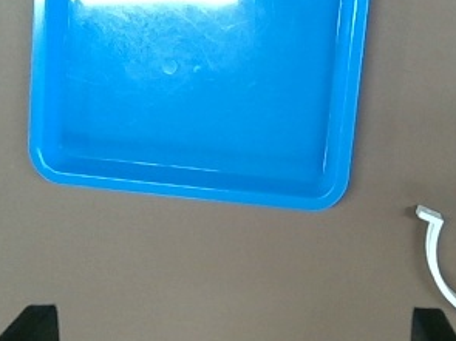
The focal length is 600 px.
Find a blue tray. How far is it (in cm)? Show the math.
Position in the image: (197, 62)
Edge pixels: (33, 54), (359, 81)
Size in the image = sqrt((359 - 33)**2 + (81 - 54)**2) = 327 px
Real size ~ 33.2 cm
Depth = focal length * real size / size in the image = 600 * 33.2 / 327 = 60.9 cm
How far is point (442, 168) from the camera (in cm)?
63.0
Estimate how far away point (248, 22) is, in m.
0.619
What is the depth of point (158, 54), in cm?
62.9
